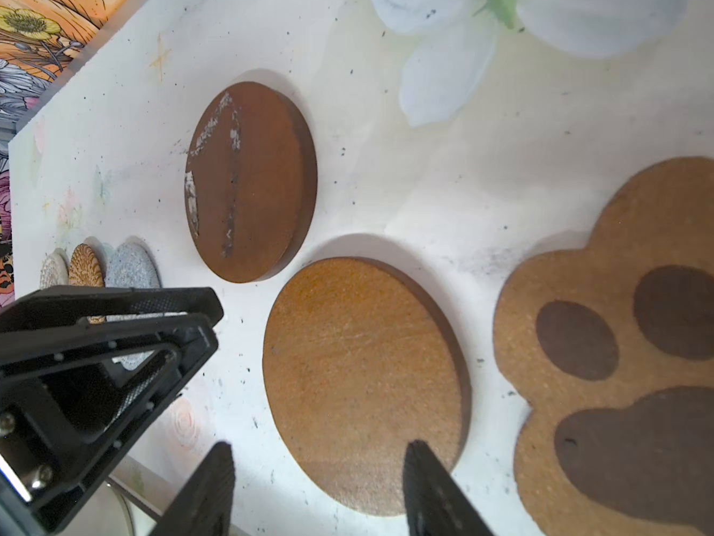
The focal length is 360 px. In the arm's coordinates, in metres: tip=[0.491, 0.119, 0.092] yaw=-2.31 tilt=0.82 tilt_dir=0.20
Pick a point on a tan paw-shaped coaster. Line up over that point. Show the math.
Tan paw-shaped coaster: pixel (677, 360)
Where the gripper would land: (419, 389)
Gap right in the picture ≈ 0.073 m
Gap up in the picture ≈ 0.023 m
Picture right, in the arm's axes = (cos(yaw), sin(yaw)) = (cos(-2.31), sin(-2.31)) = (-0.674, -0.739)
Picture up, in the arm's axes = (-sin(yaw), cos(yaw)) = (0.739, -0.674)
Move = gap right × picture right + gap up × picture up = 0.073 × (-0.674, -0.739) + 0.023 × (0.739, -0.674) = (-0.032, -0.069) m
New position = tip + move = (0.491, 0.119) + (-0.032, -0.069) = (0.459, 0.050) m
Distance to move = √((-0.032)² + (-0.069)²) = 0.076 m
Already lined up (within 0.02 m)? 0.076 ≥ 0.02, so no
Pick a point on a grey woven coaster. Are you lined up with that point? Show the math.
Grey woven coaster: pixel (131, 272)
Where the gripper would land: (419, 389)
Gap right in the picture ≈ -0.267 m
Gap up in the picture ≈ 0.034 m
Picture right, in the arm's axes = (cos(yaw), sin(yaw)) = (cos(-2.31), sin(-2.31)) = (-0.674, -0.739)
Picture up, in the arm's axes = (-sin(yaw), cos(yaw)) = (0.739, -0.674)
Move = gap right × picture right + gap up × picture up = -0.267 × (-0.674, -0.739) + 0.034 × (0.739, -0.674) = (0.205, 0.174) m
New position = tip + move = (0.491, 0.119) + (0.205, 0.174) = (0.696, 0.293) m
Distance to move = √(0.205² + 0.174²) = 0.269 m
Lined up (within 0.02 m)? 0.269 ≥ 0.02, so no
